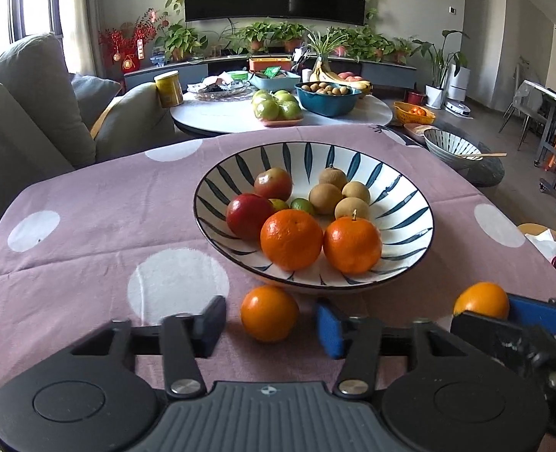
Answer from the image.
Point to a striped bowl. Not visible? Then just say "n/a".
(406, 194)

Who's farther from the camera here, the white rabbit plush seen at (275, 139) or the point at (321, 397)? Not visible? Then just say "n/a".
n/a

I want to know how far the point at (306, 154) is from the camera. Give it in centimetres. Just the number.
27.1

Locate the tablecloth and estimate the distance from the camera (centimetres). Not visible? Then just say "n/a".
(88, 224), 21.9 centimetres

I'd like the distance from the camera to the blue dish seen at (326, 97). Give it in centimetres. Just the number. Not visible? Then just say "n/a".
71.7

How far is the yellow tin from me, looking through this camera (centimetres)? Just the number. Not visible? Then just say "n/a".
83.0

